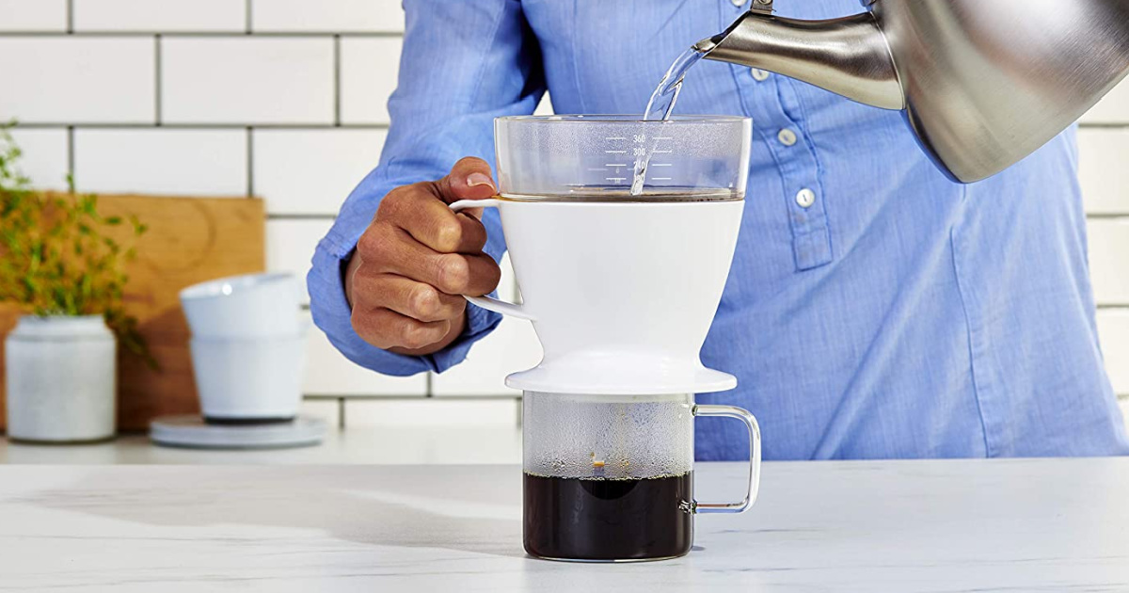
Prompt: Could you work out the distance between the kettle gooseneck spout seen at 817,55 and the white round plate seen at 235,435? Round it.
Response: Just about 1.0 metres.

Prompt: Check which of the kettle gooseneck spout and the white round plate seen at 235,435 is farther from the camera.
Response: The farther one is the white round plate.

